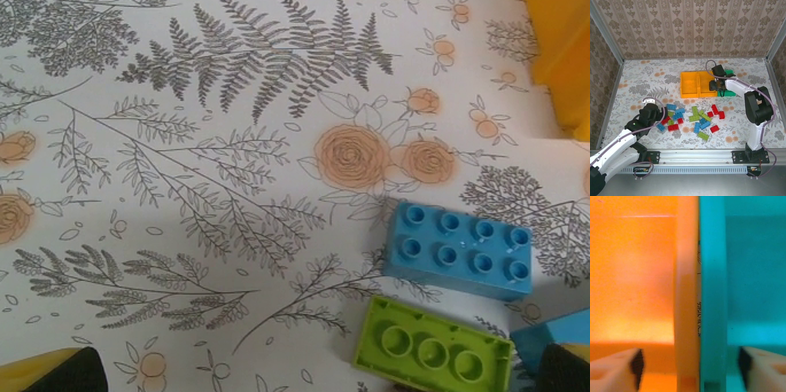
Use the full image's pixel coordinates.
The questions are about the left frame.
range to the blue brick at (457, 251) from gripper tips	12.0 centimetres
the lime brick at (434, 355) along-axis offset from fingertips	7.5 centimetres
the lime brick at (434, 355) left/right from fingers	right by 5.1 centimetres
